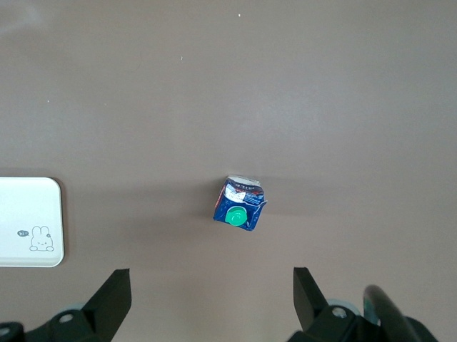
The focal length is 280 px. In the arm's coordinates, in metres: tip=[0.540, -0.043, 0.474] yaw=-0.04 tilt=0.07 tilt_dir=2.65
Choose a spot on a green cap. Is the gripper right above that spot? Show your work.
Green cap: at (237, 215)
Spot straight below the gripper: (232, 194)
Error right in the image ≈ 0.007 m
Error up in the image ≈ -0.035 m
Image right, in the arm's axes = (cos(yaw), sin(yaw)) = (cos(-0.04), sin(-0.04)) = (0.999, -0.040)
Image up, in the arm's axes = (-sin(yaw), cos(yaw)) = (0.040, 0.999)
Move = error right × image right + error up × image up = 0.007 × (0.999, -0.040) + (-0.035) × (0.040, 0.999) = (0.006, -0.035) m
Target = tip + move = (0.540, -0.043) + (0.006, -0.035) = (0.546, -0.078) m
Length of the move = √(0.006² + (-0.035)²) = 0.036 m
Lined up (within 0.02 m)? 0.036 ≥ 0.02, so no
